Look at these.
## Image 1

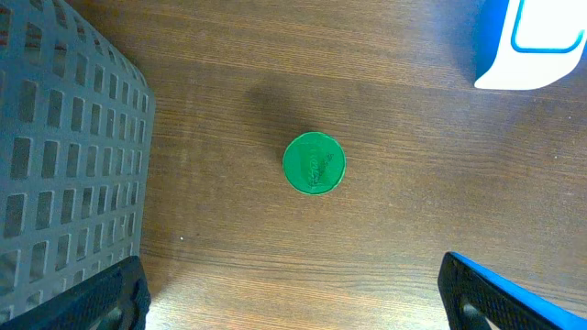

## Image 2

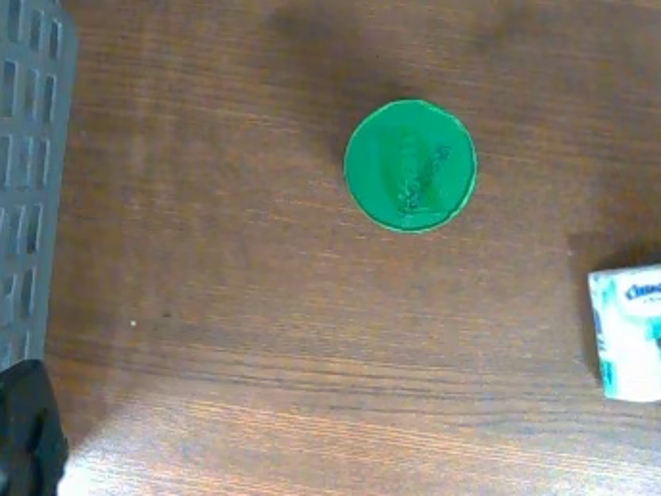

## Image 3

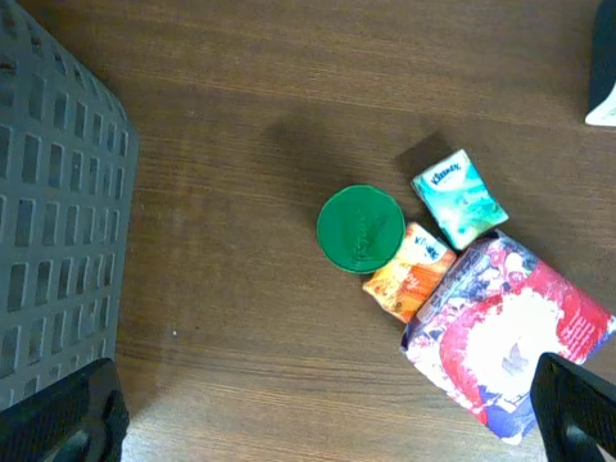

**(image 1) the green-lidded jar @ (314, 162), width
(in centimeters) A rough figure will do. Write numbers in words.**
Seven centimetres.

